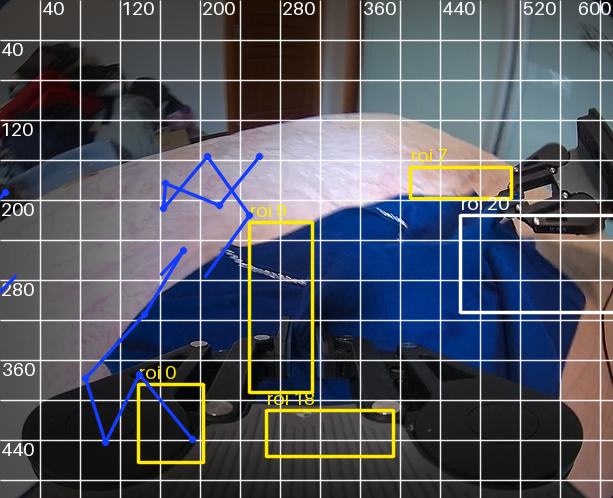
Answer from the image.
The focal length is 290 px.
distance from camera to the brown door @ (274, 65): 2.00 m.
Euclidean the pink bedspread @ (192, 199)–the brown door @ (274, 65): 2.23 m.
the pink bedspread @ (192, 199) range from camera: 0.36 m.
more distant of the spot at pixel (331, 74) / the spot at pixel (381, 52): The spot at pixel (331, 74).
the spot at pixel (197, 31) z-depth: 1.54 m.
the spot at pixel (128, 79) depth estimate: 1.48 m.
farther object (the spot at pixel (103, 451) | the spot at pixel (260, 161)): The spot at pixel (260, 161).
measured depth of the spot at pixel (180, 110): 1.63 m.
